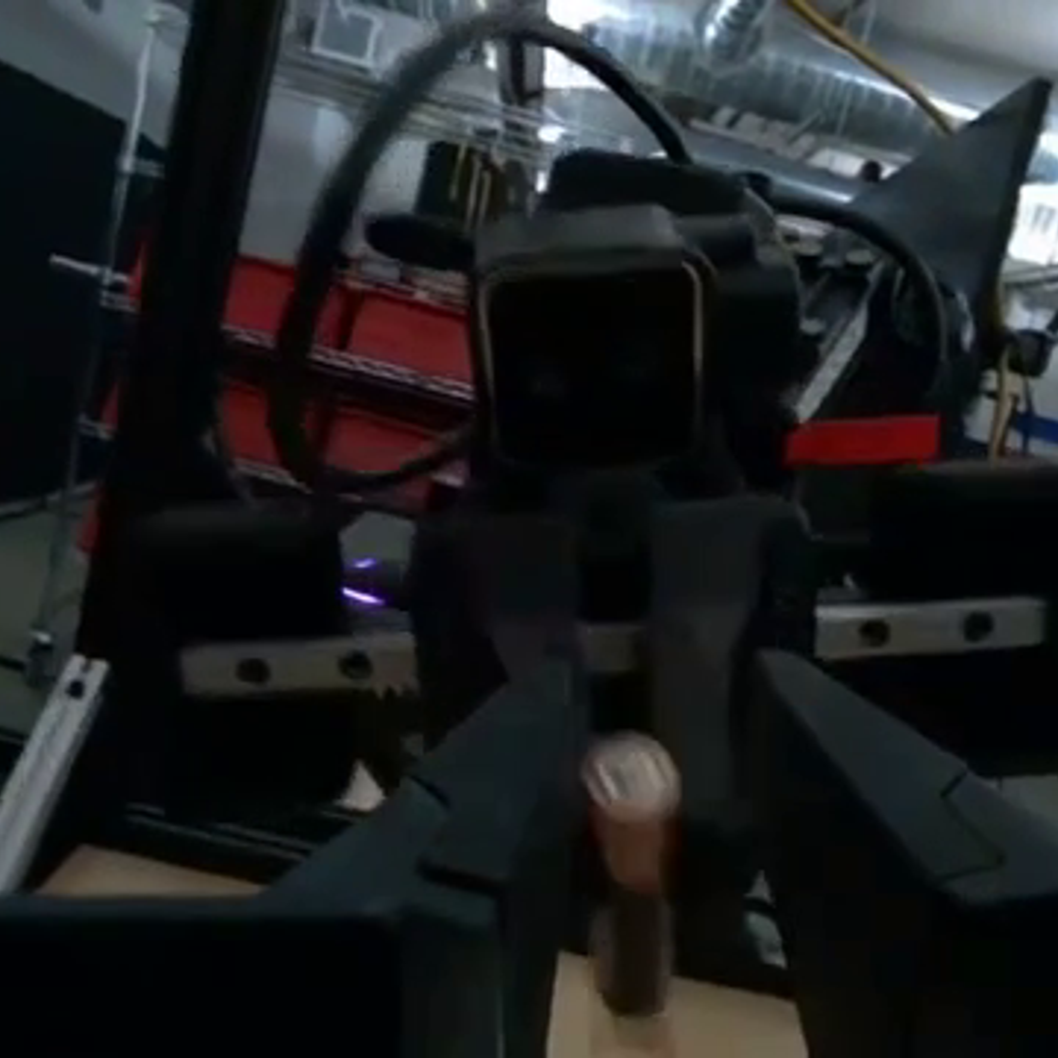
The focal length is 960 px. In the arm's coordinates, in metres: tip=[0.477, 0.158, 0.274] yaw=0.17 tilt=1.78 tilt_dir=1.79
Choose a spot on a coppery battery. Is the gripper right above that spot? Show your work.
Coppery battery: at (630, 774)
Where the gripper would land: (616, 794)
Offset right in the image ~ 0.001 m
Offset up in the image ~ 0.003 m
Image right, in the arm's axes = (cos(yaw), sin(yaw)) = (cos(0.17), sin(0.17)) = (0.986, 0.169)
Image up, in the arm's axes = (-sin(yaw), cos(yaw)) = (-0.169, 0.986)
Move = offset right * image right + offset up * image up = 0.001 * (0.986, 0.169) + 0.003 * (-0.169, 0.986) = (0.000, 0.003) m
Target = tip + move = (0.477, 0.158) + (0.000, 0.003) = (0.477, 0.161) m
Length of the move = sqrt(0.000**2 + 0.003**2) = 0.003 m
Lined up (within 0.02 m)? 0.003 < 0.02, so yes
